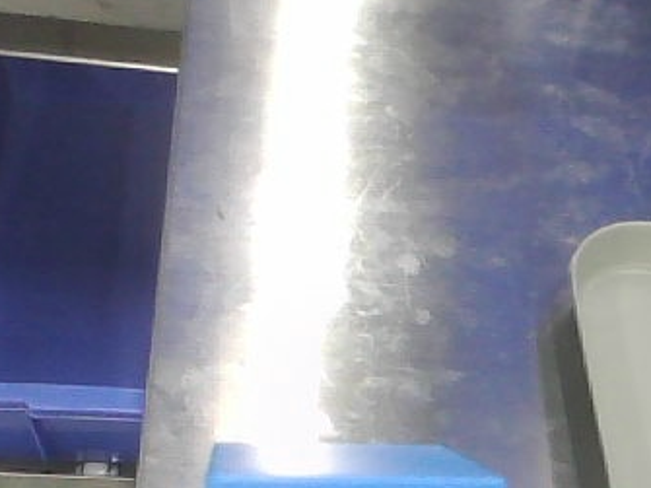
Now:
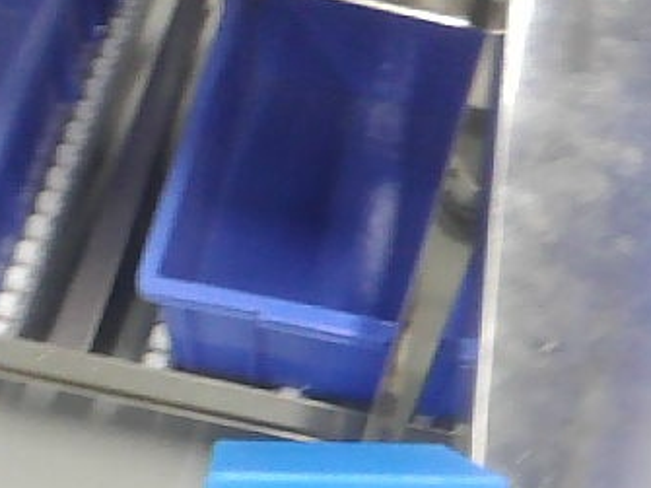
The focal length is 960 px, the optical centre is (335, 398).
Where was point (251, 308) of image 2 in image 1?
[15, 403]
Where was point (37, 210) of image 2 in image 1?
out of view
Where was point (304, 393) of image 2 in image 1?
[112, 470]
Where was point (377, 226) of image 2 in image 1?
hidden
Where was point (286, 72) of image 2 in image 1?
[49, 95]
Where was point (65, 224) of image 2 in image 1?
out of view
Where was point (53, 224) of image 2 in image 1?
out of view
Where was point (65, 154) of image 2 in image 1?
out of view
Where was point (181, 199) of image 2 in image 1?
out of view
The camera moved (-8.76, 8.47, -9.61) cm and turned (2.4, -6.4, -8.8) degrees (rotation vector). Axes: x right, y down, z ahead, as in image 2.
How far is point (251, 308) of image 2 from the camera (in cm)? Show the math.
Match in image 1: (15, 403)
Lens distortion: small
With the camera's turn undone = (15, 403) rotated by (-2.4, 6.4, 8.8) degrees = (130, 403)
Disparity in x = 130 - 251 = -121 px
Pixels from centre = 130 - 335 = -205 px
Depth = (focal length * move right - pixels from centre * move ahead) / disparity = (960 * (-8.76) - (-205) * (-9.61)) / (-121) = (-8409.6 - 1970.05) / (-121) = -10379.65 / (-121) = 85.8 cm
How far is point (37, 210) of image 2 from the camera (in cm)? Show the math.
Match in image 1: out of view, so can't triangulate
Estimated depth ~ 115.4 cm
